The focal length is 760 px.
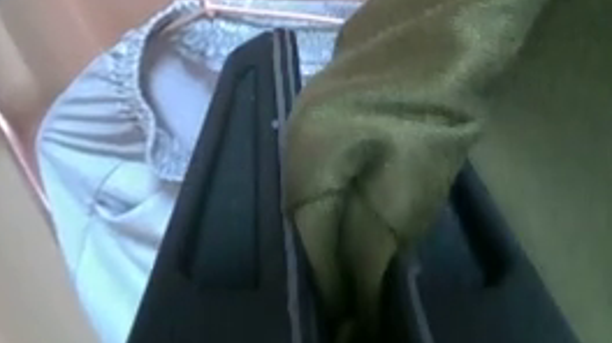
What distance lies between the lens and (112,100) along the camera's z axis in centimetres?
52.9

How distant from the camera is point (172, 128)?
1.794 feet

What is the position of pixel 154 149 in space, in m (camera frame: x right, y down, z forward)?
(-0.105, -0.016, 0.514)

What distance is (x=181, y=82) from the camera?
53.5 centimetres

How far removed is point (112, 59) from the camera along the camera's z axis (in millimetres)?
513

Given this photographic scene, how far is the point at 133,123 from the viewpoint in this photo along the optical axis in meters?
0.532

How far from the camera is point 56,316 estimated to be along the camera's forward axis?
71.3 centimetres

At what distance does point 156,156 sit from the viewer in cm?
51.6

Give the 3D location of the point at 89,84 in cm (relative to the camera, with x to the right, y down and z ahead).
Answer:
(-15.9, -6.3, 54.0)

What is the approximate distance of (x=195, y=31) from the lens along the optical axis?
1.635 ft

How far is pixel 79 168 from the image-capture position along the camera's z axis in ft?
1.990

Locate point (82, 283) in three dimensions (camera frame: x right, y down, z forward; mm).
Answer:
(-193, 95, 652)
